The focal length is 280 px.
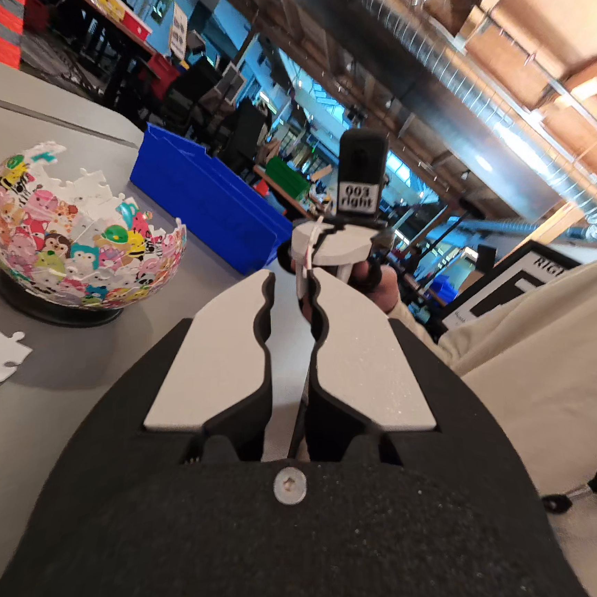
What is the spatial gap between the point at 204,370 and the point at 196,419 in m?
0.015

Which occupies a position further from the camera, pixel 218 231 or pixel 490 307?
pixel 490 307

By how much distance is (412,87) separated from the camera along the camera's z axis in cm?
356.2

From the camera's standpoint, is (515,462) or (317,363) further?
(317,363)

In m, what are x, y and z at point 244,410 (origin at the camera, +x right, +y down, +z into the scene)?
(-0.013, 0.027, 0.067)

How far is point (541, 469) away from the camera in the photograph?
228mm

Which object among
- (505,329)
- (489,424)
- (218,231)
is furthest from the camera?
(218,231)

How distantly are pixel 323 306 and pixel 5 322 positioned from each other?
23.2 cm

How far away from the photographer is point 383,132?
0.792 ft

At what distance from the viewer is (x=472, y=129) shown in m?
3.593

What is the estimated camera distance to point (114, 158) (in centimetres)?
51.0

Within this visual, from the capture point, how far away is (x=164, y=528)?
1.75 inches

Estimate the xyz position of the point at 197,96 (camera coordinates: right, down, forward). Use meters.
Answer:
(-1.010, -2.008, 2.694)

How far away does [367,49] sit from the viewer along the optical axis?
3.535 m

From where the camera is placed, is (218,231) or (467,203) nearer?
(218,231)

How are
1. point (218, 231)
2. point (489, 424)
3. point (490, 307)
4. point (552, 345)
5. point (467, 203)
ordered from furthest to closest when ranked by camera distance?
1. point (467, 203)
2. point (490, 307)
3. point (218, 231)
4. point (552, 345)
5. point (489, 424)

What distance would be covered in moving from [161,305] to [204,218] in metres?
0.229

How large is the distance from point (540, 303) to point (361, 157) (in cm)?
28.1

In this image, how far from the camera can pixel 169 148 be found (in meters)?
0.445

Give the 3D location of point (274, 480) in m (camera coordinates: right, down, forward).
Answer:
(-0.005, 0.033, 0.051)

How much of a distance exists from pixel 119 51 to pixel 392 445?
5.620m

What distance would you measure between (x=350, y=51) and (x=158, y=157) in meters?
4.561

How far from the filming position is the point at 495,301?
0.682 meters
